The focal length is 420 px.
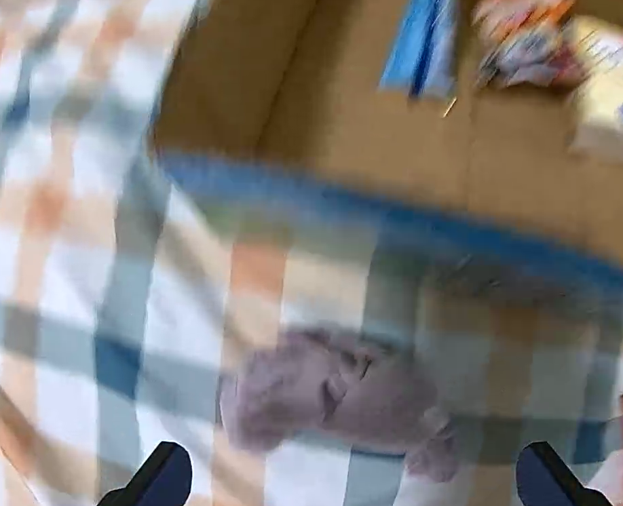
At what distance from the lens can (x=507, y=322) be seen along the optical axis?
212 mm

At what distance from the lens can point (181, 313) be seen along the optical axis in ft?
0.686

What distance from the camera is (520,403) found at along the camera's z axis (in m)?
0.203

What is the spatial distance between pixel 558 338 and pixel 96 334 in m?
0.264

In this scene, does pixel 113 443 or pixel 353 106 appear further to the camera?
pixel 353 106

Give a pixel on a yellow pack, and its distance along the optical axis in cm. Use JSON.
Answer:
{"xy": [620, 95], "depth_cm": 19.4}

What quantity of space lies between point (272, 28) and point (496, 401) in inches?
9.27

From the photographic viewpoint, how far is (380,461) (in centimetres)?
19.6

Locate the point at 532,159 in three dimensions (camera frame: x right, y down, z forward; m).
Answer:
(0.135, -0.063, 0.231)

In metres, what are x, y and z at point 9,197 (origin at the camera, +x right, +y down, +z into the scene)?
(-0.203, -0.046, 0.227)

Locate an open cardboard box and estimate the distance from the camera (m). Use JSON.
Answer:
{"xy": [518, 183], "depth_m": 0.228}

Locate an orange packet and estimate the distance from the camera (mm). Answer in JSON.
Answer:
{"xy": [525, 34], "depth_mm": 212}

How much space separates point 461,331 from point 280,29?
0.194 m

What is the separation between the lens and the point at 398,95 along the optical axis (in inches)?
9.56

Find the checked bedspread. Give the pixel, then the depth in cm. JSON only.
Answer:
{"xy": [30, 244], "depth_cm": 21.7}

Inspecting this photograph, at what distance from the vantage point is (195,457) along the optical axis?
0.635 feet

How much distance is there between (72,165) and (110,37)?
0.351 feet

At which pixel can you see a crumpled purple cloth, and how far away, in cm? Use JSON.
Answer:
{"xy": [342, 400], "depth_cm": 17.1}

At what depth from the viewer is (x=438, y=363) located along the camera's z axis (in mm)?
208

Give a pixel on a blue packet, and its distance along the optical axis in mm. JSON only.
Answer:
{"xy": [433, 0], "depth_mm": 204}

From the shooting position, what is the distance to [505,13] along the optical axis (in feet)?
0.747
